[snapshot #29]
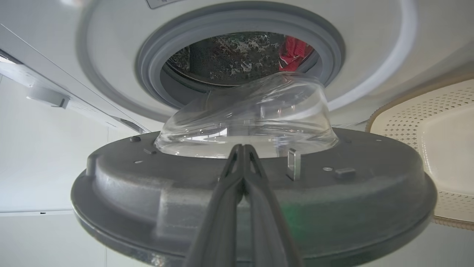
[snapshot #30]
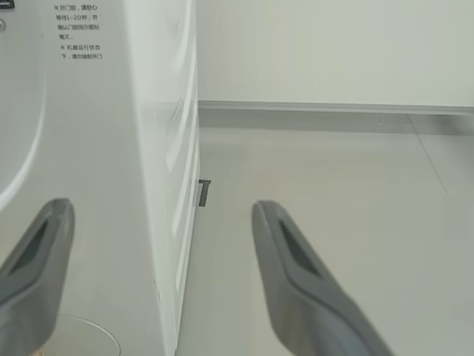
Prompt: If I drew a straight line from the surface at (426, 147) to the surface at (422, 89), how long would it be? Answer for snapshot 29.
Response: About 184 mm

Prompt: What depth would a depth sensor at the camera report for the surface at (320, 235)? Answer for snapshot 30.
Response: About 818 mm

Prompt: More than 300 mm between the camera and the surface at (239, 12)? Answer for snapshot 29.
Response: Nope

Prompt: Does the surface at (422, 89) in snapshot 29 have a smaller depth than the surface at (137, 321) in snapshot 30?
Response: Yep

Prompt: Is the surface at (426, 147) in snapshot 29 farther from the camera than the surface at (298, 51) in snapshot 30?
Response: Nope

